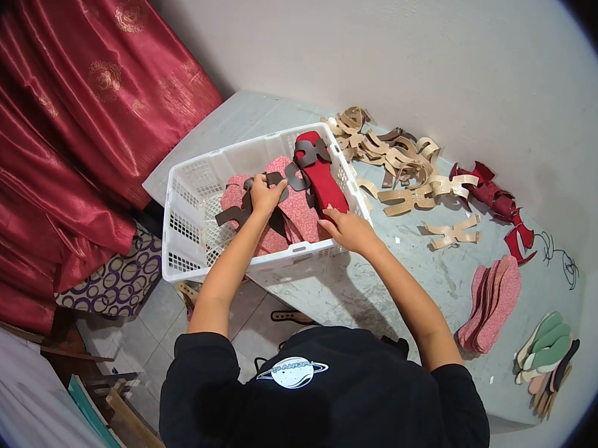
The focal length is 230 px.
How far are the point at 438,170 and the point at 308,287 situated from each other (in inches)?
23.46

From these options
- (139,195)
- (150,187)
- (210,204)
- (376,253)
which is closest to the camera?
(376,253)

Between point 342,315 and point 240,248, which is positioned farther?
point 342,315

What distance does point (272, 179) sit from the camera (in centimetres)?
52.4

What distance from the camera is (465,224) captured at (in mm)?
576

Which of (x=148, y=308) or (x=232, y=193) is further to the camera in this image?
(x=148, y=308)

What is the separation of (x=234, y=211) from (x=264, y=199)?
9.1 cm

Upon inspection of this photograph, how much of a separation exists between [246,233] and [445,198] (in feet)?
2.02

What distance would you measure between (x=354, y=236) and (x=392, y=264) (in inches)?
3.38

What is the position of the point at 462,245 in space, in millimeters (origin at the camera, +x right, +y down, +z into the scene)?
(489, 62, 560)

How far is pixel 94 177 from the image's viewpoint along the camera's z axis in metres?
0.80

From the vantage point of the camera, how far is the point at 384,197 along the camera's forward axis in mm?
645

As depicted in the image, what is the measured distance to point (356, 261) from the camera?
0.59 meters

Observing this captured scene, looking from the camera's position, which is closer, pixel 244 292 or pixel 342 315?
pixel 342 315

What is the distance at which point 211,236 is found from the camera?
661 mm

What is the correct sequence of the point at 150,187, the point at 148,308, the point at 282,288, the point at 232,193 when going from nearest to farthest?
the point at 232,193, the point at 282,288, the point at 150,187, the point at 148,308

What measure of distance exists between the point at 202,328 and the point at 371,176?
0.63m

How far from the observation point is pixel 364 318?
0.52 metres

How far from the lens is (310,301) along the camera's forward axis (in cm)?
55.4

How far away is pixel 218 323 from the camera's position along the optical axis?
30.0 cm

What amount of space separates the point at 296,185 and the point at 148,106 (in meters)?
0.82

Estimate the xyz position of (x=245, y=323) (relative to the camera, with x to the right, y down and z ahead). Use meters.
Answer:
(-0.310, 0.588, 1.242)

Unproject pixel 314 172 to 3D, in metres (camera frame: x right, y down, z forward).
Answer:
(0.039, -0.125, 0.550)
